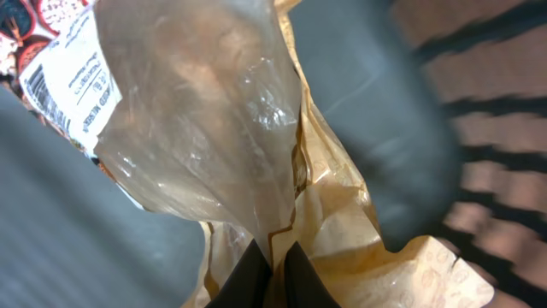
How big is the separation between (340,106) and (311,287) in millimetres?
118

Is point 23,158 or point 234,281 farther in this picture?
point 23,158

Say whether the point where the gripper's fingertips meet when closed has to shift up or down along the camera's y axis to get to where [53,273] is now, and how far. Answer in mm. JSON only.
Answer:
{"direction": "down", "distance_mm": 43}

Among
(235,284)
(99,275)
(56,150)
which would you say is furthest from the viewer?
(99,275)

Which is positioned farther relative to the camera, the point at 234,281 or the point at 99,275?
the point at 99,275

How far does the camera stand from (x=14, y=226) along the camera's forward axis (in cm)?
16.8

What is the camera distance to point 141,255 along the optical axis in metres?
0.174

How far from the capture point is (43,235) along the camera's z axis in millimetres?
170

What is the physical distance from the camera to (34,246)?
17.2 cm

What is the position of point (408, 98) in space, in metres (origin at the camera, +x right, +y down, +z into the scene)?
(0.076, -0.032, 0.158)

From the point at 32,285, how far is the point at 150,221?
9.5 cm

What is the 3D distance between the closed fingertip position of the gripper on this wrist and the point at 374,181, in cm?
10.1

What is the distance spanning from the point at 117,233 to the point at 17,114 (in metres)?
0.085

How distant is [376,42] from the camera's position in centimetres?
15.1

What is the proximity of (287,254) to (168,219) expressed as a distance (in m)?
0.110

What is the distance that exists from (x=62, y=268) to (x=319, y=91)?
19.5 centimetres

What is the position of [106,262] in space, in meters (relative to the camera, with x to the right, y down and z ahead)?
(-0.107, 0.068, 0.175)

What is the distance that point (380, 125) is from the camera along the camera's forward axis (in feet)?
0.538

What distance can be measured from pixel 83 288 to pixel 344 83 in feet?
0.691

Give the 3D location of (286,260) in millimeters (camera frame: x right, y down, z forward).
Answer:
(3, 29, 77)

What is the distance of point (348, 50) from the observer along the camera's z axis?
153mm

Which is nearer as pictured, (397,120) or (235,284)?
(235,284)

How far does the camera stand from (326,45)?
0.500ft

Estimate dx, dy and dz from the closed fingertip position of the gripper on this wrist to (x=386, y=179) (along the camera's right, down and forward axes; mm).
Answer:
(71, -19, 76)

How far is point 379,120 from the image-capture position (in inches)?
6.42

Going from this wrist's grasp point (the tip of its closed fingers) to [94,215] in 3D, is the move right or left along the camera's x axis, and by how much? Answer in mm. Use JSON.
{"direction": "left", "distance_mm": 108}

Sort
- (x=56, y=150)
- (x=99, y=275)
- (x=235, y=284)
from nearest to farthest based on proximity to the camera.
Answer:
(x=235, y=284) < (x=56, y=150) < (x=99, y=275)
